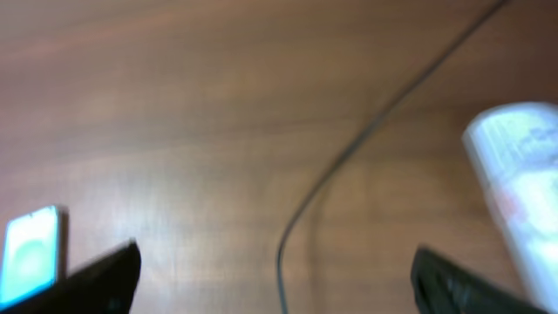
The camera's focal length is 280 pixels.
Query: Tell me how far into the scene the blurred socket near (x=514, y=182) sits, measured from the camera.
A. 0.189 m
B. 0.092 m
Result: A. 0.189 m
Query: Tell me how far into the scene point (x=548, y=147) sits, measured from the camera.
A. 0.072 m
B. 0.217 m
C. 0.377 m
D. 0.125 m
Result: B. 0.217 m
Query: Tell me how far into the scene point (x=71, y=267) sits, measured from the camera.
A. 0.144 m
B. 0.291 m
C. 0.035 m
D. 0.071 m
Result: B. 0.291 m
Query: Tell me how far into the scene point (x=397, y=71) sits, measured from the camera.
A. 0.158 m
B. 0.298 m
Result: B. 0.298 m
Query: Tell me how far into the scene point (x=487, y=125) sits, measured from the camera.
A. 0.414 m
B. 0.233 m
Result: B. 0.233 m
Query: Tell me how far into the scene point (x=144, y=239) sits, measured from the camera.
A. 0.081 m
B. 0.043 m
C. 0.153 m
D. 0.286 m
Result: D. 0.286 m
